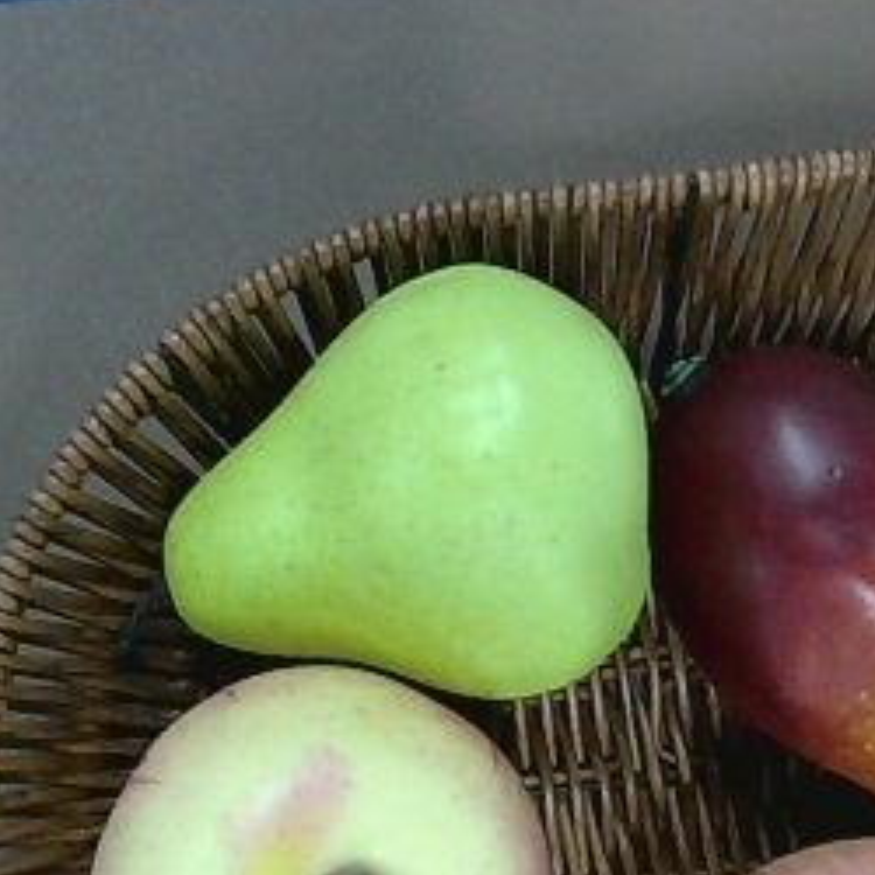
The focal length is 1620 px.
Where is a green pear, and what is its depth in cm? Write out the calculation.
Position in the image: (435, 516)
Endpoints: (384, 671), (466, 262)
Apparent span = sqrt((466 - 384)**2 + (671 - 262)**2) = 417 px
Physical span ~ 7.2 cm
Distance = focal length * physical span / apparent span = 1620 * 7.2 / 417 = 28.0 cm
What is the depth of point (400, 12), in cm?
34.0
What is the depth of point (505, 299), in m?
0.27
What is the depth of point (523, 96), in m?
0.34
